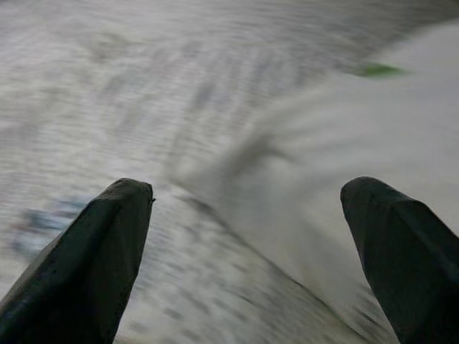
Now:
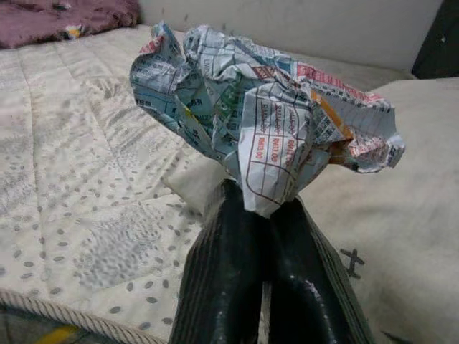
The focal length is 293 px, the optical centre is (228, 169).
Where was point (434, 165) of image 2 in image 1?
out of view
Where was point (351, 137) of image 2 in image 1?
out of view
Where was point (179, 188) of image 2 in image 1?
[193, 184]
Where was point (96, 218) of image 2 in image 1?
hidden
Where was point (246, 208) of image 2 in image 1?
moved
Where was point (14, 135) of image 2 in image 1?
[11, 126]
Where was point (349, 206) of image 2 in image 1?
hidden
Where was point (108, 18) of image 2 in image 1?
out of view
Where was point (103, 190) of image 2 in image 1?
hidden
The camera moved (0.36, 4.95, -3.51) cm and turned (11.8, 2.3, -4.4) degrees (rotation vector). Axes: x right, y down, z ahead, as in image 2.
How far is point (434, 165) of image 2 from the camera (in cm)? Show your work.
Same point in image 1: out of view, so can't triangulate
Depth: about 19.5 cm
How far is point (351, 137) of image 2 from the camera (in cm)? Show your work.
Same point in image 1: out of view, so can't triangulate
Depth: about 8.1 cm
